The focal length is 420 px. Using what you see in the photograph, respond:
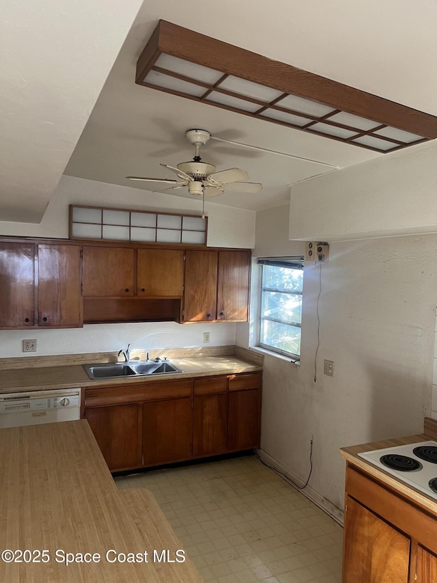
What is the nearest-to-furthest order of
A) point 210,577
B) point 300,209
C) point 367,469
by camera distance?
point 367,469, point 210,577, point 300,209

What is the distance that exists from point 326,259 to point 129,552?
8.30ft

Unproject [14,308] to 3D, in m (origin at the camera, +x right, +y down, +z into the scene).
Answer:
(-1.71, 0.14, 3.48)

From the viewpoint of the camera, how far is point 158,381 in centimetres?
379

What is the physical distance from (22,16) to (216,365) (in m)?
3.75

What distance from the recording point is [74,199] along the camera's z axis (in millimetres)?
3729

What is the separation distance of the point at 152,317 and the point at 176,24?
3191mm

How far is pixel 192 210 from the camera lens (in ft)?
13.8

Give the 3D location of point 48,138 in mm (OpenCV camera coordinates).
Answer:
(-509, -459, 1248)

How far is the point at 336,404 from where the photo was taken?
3213 millimetres

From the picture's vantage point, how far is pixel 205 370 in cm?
404

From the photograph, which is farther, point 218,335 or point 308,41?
point 218,335

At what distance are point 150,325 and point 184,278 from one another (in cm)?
66

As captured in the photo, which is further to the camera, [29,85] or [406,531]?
[406,531]

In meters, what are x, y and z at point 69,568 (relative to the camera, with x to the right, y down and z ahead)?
(-0.46, 0.86, 1.30)

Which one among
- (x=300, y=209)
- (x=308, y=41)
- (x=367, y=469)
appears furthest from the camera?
(x=300, y=209)

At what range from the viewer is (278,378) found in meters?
4.01

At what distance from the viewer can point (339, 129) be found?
2000 mm

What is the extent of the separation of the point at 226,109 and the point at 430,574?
2176mm

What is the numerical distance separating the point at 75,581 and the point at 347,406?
233 centimetres

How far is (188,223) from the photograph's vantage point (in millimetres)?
4125

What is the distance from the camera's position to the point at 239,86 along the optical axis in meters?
1.64

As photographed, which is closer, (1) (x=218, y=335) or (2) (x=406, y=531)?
(2) (x=406, y=531)
